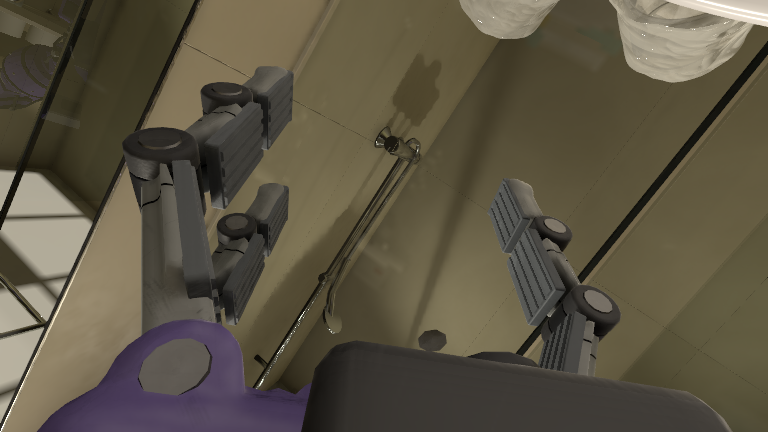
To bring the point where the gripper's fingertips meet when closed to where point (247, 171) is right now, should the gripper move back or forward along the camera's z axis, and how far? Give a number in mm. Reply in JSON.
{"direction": "back", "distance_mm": 47}

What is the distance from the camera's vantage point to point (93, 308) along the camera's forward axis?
47.4 centimetres

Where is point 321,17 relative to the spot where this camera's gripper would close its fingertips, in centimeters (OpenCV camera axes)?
(-9.3, -27.1, 35.0)

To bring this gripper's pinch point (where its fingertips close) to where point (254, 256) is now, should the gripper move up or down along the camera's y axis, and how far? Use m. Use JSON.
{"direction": "down", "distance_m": 0.026}

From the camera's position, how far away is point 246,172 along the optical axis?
0.349 ft

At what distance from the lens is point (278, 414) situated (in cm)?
4.1

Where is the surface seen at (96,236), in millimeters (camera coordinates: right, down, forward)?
(-334, 24, 413)

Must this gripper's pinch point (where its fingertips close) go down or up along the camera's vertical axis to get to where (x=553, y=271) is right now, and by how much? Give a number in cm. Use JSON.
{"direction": "down", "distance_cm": 2.9}

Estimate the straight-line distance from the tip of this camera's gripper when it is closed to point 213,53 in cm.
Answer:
35.7

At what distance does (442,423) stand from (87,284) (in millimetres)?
567

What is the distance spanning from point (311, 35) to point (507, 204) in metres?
0.47

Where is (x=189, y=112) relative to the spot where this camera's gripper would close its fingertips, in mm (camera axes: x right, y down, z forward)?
(-233, -111, 264)

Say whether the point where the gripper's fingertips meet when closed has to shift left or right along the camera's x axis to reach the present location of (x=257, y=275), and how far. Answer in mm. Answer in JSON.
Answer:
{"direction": "left", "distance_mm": 56}

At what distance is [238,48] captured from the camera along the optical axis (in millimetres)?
421

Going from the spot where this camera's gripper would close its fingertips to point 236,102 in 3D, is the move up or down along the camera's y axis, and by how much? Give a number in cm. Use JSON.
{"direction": "up", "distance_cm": 2.3}

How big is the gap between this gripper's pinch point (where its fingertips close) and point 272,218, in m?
0.05

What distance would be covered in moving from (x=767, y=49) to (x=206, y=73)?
0.59 meters

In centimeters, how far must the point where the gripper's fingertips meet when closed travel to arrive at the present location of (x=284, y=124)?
5.2

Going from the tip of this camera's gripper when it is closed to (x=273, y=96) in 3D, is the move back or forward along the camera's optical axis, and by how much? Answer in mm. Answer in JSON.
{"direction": "back", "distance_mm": 35}

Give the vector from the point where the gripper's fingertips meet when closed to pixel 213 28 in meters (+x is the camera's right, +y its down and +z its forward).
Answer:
(-0.187, -0.190, 0.227)
